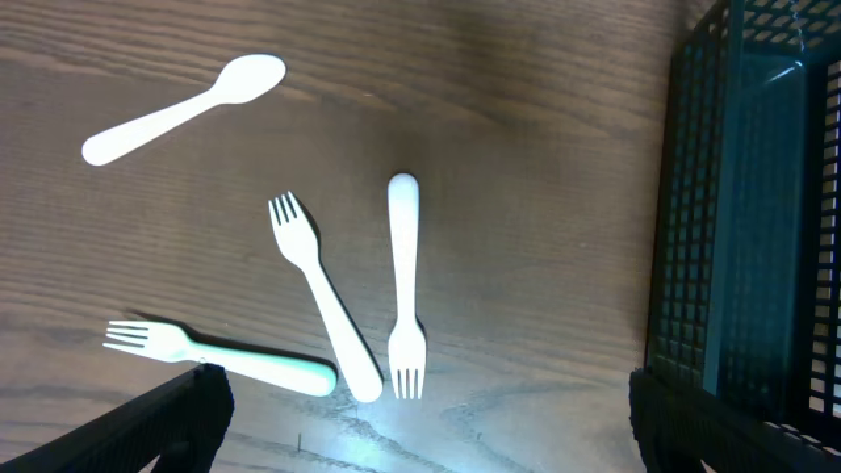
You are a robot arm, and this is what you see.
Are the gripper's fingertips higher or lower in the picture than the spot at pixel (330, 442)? Higher.
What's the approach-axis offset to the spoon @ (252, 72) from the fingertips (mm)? 268
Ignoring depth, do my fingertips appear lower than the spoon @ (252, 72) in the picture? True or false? True.
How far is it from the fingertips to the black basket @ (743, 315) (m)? 0.312
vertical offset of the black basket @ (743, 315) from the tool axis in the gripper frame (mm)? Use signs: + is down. 113
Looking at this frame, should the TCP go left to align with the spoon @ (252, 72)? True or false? True.
